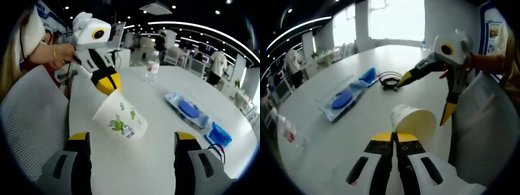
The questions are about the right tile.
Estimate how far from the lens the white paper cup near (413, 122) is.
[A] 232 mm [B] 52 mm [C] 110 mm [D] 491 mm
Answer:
[C] 110 mm
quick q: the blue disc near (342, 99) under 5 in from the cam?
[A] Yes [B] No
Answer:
[B] No
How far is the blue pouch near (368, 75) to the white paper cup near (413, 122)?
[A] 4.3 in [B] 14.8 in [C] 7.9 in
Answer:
[B] 14.8 in
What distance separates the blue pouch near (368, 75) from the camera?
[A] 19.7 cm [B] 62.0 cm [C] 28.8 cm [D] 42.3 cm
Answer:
[D] 42.3 cm
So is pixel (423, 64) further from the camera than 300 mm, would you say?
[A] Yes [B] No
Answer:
[B] No
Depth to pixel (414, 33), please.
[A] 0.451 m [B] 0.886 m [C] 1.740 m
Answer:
[C] 1.740 m
